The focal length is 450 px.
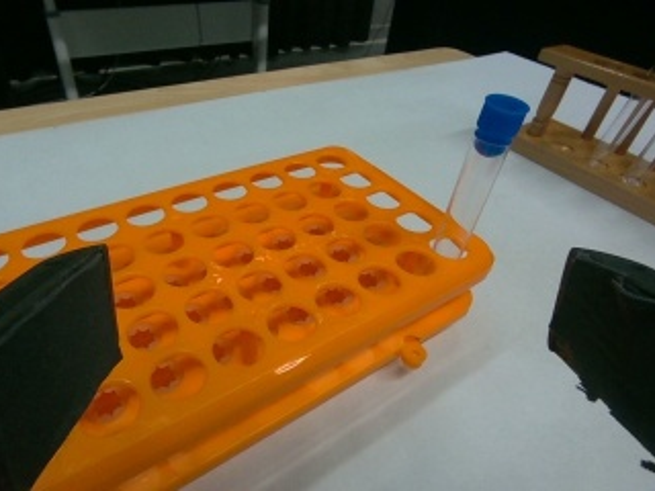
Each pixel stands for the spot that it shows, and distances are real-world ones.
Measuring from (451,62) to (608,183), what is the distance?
31.1cm

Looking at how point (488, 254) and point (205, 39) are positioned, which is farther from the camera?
point (205, 39)

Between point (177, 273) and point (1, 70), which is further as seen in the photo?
point (1, 70)

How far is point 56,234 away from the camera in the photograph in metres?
0.187

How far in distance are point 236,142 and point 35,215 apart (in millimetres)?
162

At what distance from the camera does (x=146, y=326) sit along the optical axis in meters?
0.160

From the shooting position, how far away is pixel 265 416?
16.4cm

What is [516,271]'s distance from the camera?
285mm

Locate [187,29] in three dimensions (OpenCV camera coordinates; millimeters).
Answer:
(-535, -823, 1648)

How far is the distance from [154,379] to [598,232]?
31.6cm

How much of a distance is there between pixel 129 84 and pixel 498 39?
1.477 meters

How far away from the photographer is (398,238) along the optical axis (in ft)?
0.714

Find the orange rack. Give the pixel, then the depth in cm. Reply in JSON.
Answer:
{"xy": [195, 307], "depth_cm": 17.0}

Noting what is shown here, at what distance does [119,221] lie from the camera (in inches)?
7.76

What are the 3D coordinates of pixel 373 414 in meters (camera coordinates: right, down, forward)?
(0.020, 0.073, 0.195)

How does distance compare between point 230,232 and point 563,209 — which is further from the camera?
point 563,209

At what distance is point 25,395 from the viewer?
0.193 feet

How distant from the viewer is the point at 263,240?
0.676 feet
